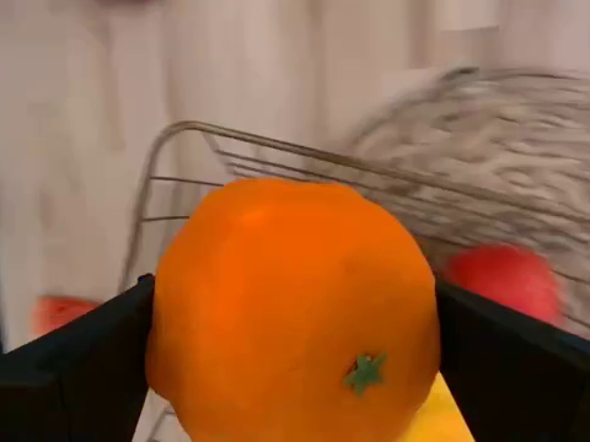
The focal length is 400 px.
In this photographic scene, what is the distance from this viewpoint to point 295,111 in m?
0.336

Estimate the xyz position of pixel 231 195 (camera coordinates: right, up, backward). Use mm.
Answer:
(-15, 6, -95)

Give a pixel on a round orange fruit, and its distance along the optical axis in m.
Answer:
[293, 306], 0.076 m

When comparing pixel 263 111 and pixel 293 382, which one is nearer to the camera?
pixel 293 382

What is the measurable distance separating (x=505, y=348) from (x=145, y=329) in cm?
7.3

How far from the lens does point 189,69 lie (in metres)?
0.337

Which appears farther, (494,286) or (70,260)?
(70,260)

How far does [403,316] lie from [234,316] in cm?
3.7

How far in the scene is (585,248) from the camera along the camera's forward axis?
0.325 metres

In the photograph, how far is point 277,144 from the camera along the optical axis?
0.339 m

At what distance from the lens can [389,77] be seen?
1.082 feet

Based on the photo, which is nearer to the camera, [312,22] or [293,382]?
[293,382]

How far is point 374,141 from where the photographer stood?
0.325 m

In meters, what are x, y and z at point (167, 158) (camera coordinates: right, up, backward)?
(-0.114, 0.055, -0.346)

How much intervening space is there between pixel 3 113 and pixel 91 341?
1.289 ft

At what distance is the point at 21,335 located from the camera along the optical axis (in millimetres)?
371

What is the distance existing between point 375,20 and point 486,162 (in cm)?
14.4

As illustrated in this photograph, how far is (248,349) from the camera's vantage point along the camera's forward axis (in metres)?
0.074
